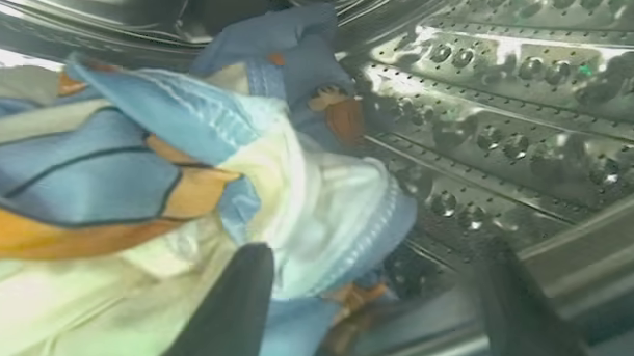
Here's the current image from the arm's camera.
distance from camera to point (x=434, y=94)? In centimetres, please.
29.7

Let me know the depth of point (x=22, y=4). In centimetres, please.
32.4

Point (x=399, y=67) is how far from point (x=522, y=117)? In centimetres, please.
9.7

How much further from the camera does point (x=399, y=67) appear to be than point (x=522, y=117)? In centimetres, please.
7.2

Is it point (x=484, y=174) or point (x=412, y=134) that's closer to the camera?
point (x=484, y=174)

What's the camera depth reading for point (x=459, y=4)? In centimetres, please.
31.7

